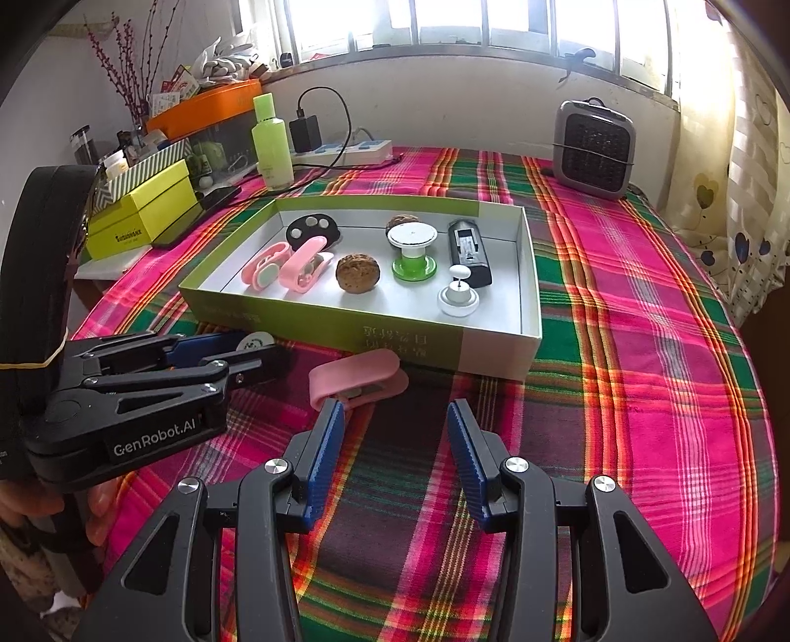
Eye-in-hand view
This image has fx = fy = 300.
How long does the pink clip at (366,378) measure from end to end? [cm]
4.5 cm
What's the camera depth reading for the yellow box? [cm]
34.0 cm
Calculate the distance from the yellow box at (146,217) to the pink clip at (366,378). [cm]
47.4 cm
